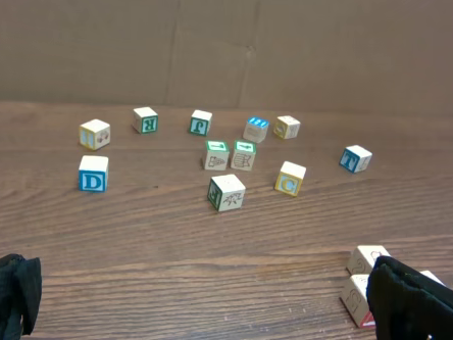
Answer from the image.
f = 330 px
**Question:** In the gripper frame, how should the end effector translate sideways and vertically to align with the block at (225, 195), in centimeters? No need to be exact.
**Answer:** 4 centimeters to the right and 13 centimeters down

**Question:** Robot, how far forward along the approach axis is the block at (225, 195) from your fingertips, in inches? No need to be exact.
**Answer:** 10 inches

